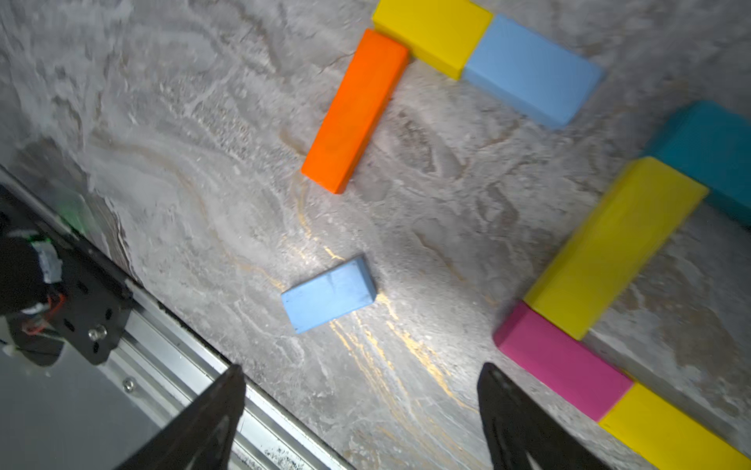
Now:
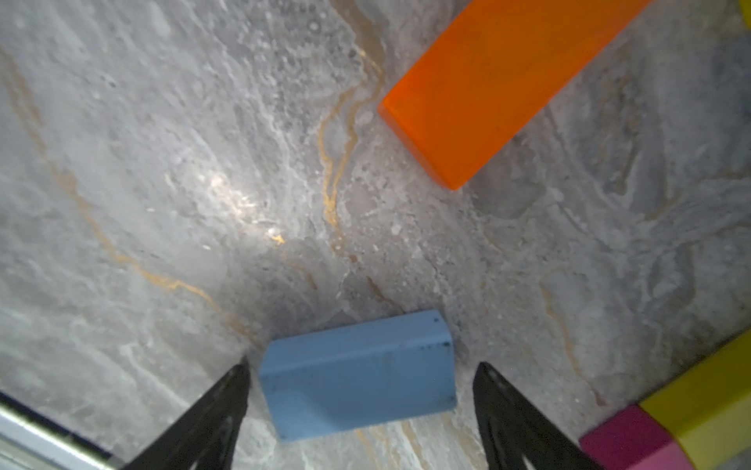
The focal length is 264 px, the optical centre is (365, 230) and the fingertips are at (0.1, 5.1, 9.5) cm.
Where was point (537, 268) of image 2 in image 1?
[406, 221]
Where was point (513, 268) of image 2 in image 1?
[393, 225]
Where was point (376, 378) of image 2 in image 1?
[328, 290]
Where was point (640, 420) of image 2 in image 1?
[528, 311]
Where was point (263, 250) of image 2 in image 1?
[280, 244]
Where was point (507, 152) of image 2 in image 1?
[367, 171]
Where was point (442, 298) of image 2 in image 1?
[362, 249]
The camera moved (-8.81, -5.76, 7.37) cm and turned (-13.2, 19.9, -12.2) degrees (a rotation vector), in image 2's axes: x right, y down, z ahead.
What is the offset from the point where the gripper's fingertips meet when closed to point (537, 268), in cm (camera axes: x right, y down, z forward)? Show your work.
Match in image 1: (406, 221)
Lens distortion: small
With the camera's turn undone = (406, 221) rotated by (13.2, -19.9, 12.2) degrees = (321, 157)
Parallax in x = 321 - 537 = -216 px
Pixels from centre = 321 - 365 = -44 px
Depth = (focal length * move right - pixels from centre * move ahead) / parallax = (264 * (-8.81) - (-44) * 7.37) / (-216) = (-2325.84 - (-324.28)) / (-216) = -2001.56 / (-216) = 9.3 cm
Right of the camera = (x - centre x) * depth / focal length = (537 - 365) * 9.3 / 264 = 6.1 cm
Down from the camera = (y - centre y) * depth / focal length = (268 - 230) * 9.3 / 264 = 1.3 cm
Offset = (right, down, depth) - fingertips = (6.1, 1.3, 9.3) - (0.1, 5.1, 9.5) = (6.0, -3.8, -0.2) cm
Between the fingers? no
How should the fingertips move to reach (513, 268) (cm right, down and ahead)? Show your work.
Match in image 1: (393, 225)
Lens distortion: small
With the camera's turn undone = (393, 225) rotated by (13.2, -19.9, 12.2) degrees = (307, 158)
Parallax in x = 307 - 513 = -206 px
Pixels from centre = 307 - 365 = -58 px
Depth = (focal length * move right - pixels from centre * move ahead) / parallax = (264 * (-8.81) - (-58) * 7.37) / (-206) = (-2325.84 - (-427.46)) / (-206) = -1898.38 / (-206) = 9.2 cm
Right of the camera = (x - centre x) * depth / focal length = (513 - 365) * 9.2 / 264 = 5.2 cm
Down from the camera = (y - centre y) * depth / focal length = (268 - 230) * 9.2 / 264 = 1.3 cm
Offset = (right, down, depth) - fingertips = (5.2, 1.3, 9.2) - (0.1, 5.1, 9.5) = (5.1, -3.8, -0.3) cm
Between the fingers? no
